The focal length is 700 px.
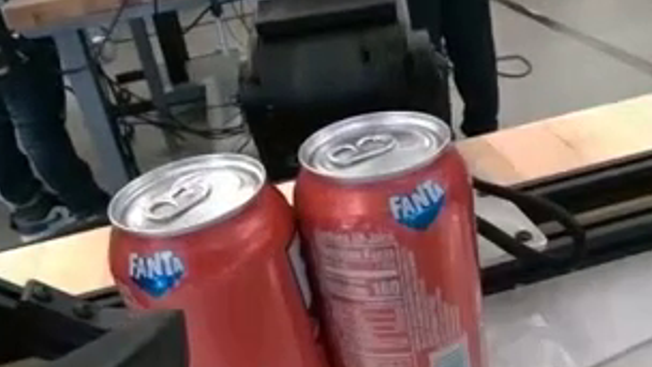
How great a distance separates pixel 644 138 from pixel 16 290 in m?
0.34

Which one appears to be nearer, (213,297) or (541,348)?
(213,297)

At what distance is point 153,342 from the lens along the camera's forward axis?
0.300 feet

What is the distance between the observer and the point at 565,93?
7.331ft

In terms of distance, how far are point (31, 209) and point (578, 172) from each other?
1808 millimetres

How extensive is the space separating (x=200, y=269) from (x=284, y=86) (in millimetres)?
108

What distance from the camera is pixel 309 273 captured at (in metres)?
0.26

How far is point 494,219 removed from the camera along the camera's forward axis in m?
0.35

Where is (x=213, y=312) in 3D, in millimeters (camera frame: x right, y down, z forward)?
(-37, 43, 232)

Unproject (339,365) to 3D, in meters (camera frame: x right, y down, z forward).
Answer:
(0.006, 0.070, 0.262)

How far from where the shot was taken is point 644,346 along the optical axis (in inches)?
10.66

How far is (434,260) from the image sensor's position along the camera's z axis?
0.772ft

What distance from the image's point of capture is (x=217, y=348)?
238 mm

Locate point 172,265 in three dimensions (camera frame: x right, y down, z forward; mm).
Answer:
(-48, 26, 223)

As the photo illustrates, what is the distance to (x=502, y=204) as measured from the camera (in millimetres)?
361

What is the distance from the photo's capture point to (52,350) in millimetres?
323

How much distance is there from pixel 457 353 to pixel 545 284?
0.09 metres

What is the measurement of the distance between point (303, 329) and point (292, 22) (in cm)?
13.0

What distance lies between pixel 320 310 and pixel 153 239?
7.1 cm
